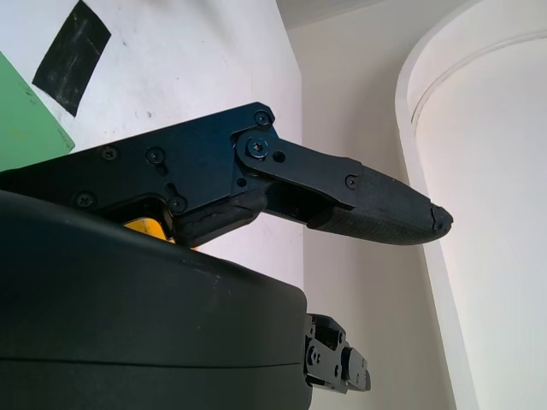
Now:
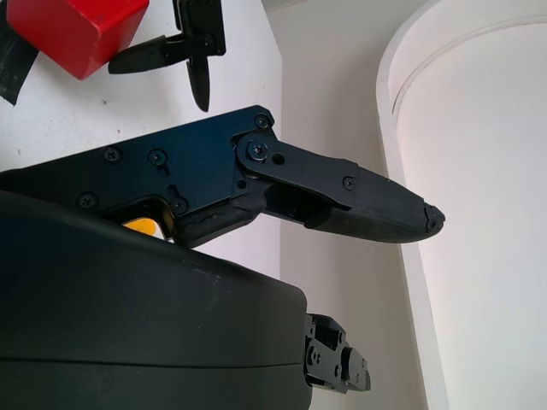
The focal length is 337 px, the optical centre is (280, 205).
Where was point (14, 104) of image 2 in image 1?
[74, 116]
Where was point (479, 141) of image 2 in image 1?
[500, 153]
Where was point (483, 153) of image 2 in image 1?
[505, 165]
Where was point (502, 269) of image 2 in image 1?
[528, 282]
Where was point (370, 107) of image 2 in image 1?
[388, 119]
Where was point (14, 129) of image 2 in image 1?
[74, 140]
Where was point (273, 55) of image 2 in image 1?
[292, 69]
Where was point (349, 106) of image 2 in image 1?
[367, 118]
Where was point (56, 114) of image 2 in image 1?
[109, 125]
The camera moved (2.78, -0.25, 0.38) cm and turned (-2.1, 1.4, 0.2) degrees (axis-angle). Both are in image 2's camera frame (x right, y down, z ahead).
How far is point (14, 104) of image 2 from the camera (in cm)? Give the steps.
Same point in image 1: (74, 116)
Lens distortion: small
Without the rotation = (74, 116) rotated by (2.1, -1.4, -0.2) degrees = (60, 102)
Parallax in x = 60 − 14 = 46 px
Pixels from centre = 60 − 280 = -220 px
Depth = (focal length × move right − pixels from centre × move ahead) / parallax = (337 × 2.78 − (-220) × 0.38) / 46 = (936.86 − (-83.6)) / 46 = 1020.46 / 46 = 22.2 cm
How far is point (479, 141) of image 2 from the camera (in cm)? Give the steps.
Same point in image 1: (500, 153)
Lens distortion: small
Without the rotation = (500, 153) rotated by (2.1, -1.4, -0.2) degrees = (490, 140)
Parallax in x = 490 − 479 = 11 px
Pixels from centre = 490 − 280 = 210 px
Depth = (focal length × move right − pixels from centre × move ahead) / parallax = (337 × 2.78 − 210 × 0.38) / 11 = (936.86 − 79.8) / 11 = 857.06 / 11 = 77.9 cm
